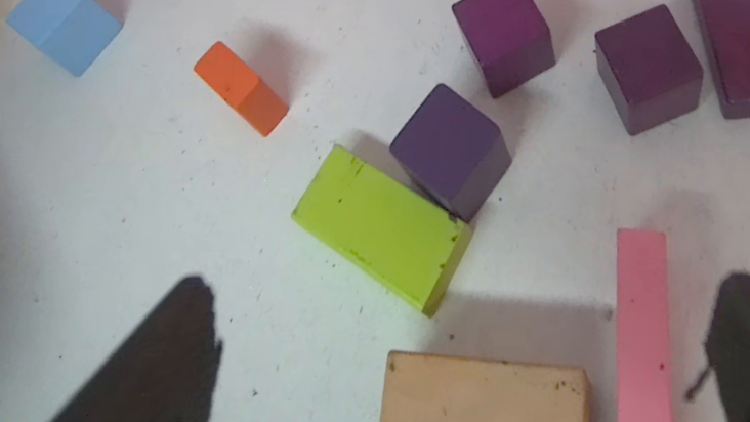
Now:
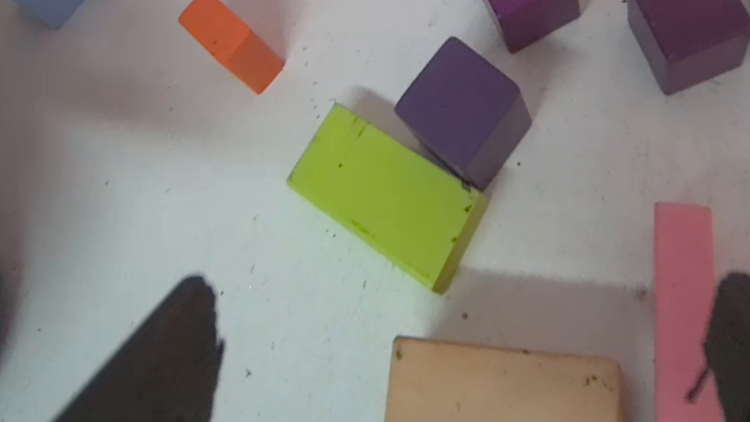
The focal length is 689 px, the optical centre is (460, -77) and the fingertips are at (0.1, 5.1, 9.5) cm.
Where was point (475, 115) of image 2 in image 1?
[461, 154]
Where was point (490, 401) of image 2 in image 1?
[472, 405]
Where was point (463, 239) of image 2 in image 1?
[450, 265]
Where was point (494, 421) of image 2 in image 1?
out of view
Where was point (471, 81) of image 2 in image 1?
[458, 123]
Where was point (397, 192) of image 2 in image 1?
[390, 224]
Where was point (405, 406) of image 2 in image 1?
[398, 411]
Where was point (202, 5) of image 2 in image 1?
[215, 55]
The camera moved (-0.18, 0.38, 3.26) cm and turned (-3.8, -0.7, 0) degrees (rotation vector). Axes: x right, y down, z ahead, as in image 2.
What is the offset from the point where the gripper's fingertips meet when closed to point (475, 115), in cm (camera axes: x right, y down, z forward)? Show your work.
Same point in image 1: (461, 154)
Lens distortion: small, but non-square pixels can throw off triangulation
Depth ≈ 21.6 cm
Right of the camera ≈ 0.5 cm
Down from the camera ≈ 5.6 cm
From the fingertips = (right, down, depth) - fingertips = (0.5, 5.6, 21.6) - (0.1, 5.1, 9.5) = (0.4, 0.5, 12.1) cm
Is that point where the fingertips would close? no
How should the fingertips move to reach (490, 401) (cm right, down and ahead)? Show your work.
Same point in image 1: (472, 405)
Lens distortion: small
Without the rotation = (472, 405) rotated by (3.8, 0.7, 0) degrees = (480, 340)
Disparity in y = 340 - 401 = -61 px
Pixels from centre = 340 - (-77) = 417 px
Depth = (focal length * move down - pixels from centre * move ahead) / disparity = (689 * 0.38 - 417 * 3.26) / (-61) = (261.82 - 1359.42) / (-61) = -1097.6 / (-61) = 18.0 cm
Right of the camera ≈ 0.8 cm
Down from the camera ≈ 11.7 cm
From the fingertips = (right, down, depth) - fingertips = (0.8, 11.7, 18.0) - (0.1, 5.1, 9.5) = (0.7, 6.6, 8.5) cm
Is that point where the fingertips would close? no
